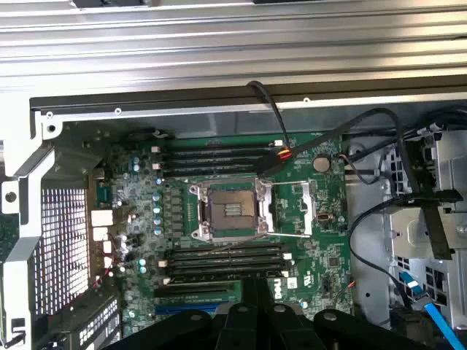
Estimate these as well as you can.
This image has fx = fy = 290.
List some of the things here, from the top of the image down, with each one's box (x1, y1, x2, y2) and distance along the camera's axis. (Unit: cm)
1. black power cable: [247, 80, 290, 149], 20.3 cm
2. black power cable: [348, 106, 467, 162], 27.8 cm
3. black power cable: [257, 108, 420, 192], 22.1 cm
4. green motherboard: [97, 134, 352, 336], 35.3 cm
5. black RAM slot: [169, 141, 279, 152], 35.4 cm
6. black RAM slot: [161, 150, 272, 160], 35.4 cm
7. black RAM slot: [163, 153, 263, 163], 35.4 cm
8. black RAM slot: [164, 159, 255, 170], 35.4 cm
9. black RAM slot: [163, 166, 255, 178], 35.4 cm
10. black RAM slot: [170, 243, 282, 254], 34.9 cm
11. black RAM slot: [169, 249, 278, 262], 34.9 cm
12. black RAM slot: [169, 256, 282, 269], 34.8 cm
13. black RAM slot: [169, 263, 282, 277], 34.6 cm
14. black RAM slot: [170, 270, 282, 285], 33.5 cm
15. blue expansion slot: [155, 303, 222, 315], 34.7 cm

